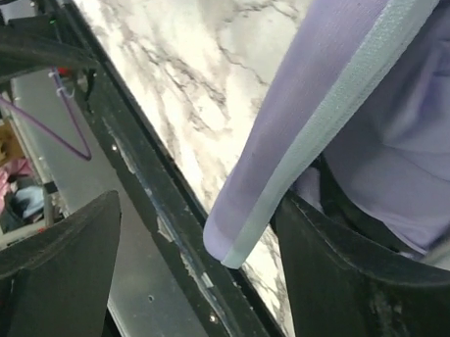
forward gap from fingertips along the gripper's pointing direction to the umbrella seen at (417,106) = 3.1 centimetres
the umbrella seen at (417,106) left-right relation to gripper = right
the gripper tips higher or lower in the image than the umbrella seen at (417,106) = lower
